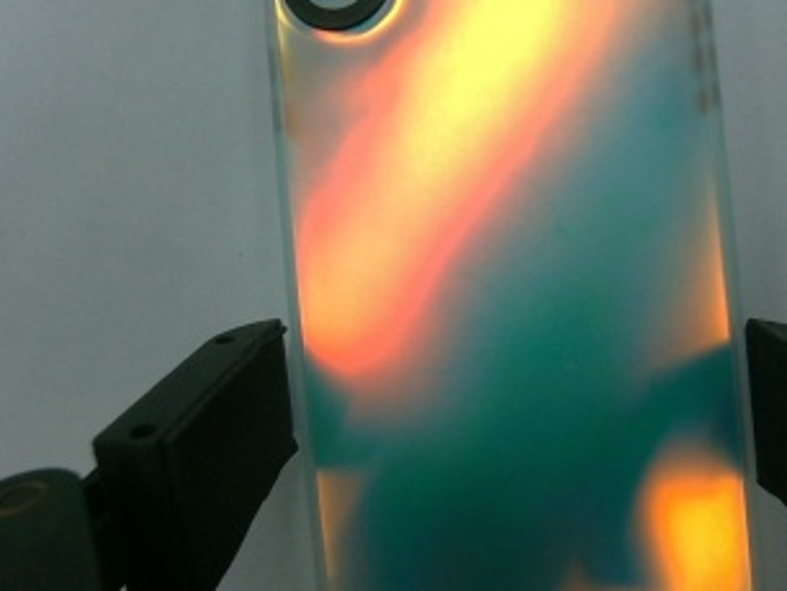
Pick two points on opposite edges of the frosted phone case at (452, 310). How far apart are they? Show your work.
Real size ~ 6.6 cm
Endpoints: (294, 320), (726, 294)
Apparent size = sqrt((726 - 294)**2 + (320 - 294)**2) = 433 px
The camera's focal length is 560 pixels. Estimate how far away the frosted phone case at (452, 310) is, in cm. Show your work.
Depth = focal length * real size / apparent size = 560 * 6.6 / 433 = 8.5 cm
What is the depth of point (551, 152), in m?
0.09
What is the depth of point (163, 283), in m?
0.11
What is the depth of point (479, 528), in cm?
8.4
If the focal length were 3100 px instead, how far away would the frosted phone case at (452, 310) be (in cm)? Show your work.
Depth = focal length * real size / apparent size = 3100 * 6.6 / 433 = 47.3 cm
